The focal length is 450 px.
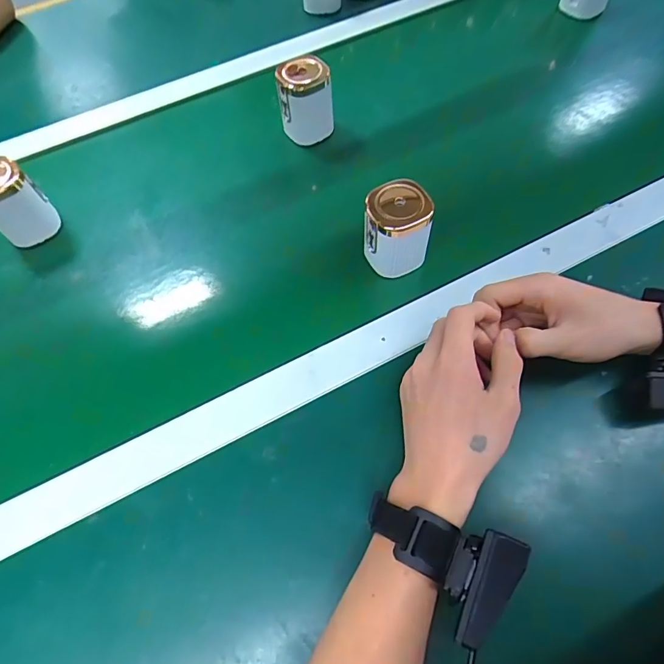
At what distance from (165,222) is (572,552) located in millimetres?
488

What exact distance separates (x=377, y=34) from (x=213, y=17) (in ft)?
0.839

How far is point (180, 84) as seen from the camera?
584 millimetres

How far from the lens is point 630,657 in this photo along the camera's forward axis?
0.289 metres

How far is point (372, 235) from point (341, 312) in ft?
0.605

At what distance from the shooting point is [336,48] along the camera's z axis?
62.9cm

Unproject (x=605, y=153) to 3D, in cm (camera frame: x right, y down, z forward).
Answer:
(48.3, -31.5, 79.3)

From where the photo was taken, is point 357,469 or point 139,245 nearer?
point 357,469

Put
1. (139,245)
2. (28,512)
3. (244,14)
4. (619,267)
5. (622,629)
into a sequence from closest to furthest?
(622,629)
(28,512)
(619,267)
(139,245)
(244,14)

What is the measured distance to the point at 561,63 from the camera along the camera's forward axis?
684 millimetres

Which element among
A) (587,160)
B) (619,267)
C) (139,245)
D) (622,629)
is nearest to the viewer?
(622,629)

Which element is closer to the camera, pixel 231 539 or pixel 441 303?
pixel 231 539

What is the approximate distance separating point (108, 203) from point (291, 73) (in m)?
0.249

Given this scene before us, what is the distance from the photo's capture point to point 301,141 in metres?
0.532

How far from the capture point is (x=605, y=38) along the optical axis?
0.665 meters

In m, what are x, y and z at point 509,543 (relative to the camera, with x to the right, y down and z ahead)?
(0.114, 0.136, 0.289)

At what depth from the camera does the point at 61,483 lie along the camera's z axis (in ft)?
1.193

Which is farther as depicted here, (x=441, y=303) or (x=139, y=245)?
(x=139, y=245)

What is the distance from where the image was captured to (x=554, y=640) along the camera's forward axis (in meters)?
0.304

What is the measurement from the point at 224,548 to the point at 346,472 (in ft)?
0.348

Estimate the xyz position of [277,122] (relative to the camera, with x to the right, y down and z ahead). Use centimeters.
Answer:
(-6.8, -26.1, 56.0)

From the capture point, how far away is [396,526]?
0.953 feet

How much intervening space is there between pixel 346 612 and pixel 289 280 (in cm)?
35.6
